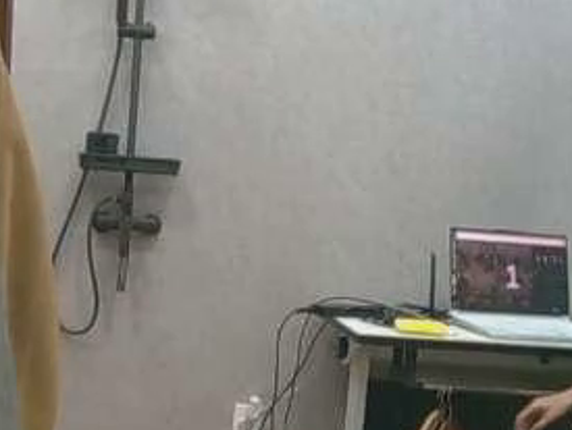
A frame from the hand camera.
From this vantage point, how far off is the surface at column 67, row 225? 7.5 feet.
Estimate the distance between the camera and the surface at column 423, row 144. Roughly 8.1 feet from the viewpoint.
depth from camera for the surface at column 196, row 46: It's about 7.7 feet away.
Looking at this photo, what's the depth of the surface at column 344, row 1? Around 7.9 feet.
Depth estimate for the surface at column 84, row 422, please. That's 7.6 feet.
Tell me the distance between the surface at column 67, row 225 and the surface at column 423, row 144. Close to 3.4 feet.
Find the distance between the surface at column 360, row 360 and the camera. About 7.0 feet from the camera.
